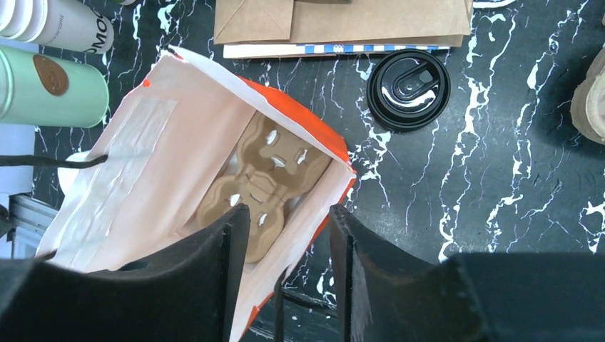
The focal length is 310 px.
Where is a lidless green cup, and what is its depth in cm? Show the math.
Location: (53, 88)
Edges: (50, 125), (55, 58)
Apparent span = √((55 - 50)² + (125 - 58)²) = 67 px
Real span ≈ 9.6 cm
Depth = focal length · real span / apparent span = 310 · 9.6 / 67 = 44.4 cm
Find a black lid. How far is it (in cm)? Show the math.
Location: (408, 83)
Edges: (408, 50), (408, 131)
Apparent span = 131 - 50 = 81 px
Real span ≈ 8.6 cm
Depth = focal length · real span / apparent span = 310 · 8.6 / 81 = 32.9 cm
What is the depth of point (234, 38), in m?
0.394
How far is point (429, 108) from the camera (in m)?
0.323
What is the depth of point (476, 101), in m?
0.357
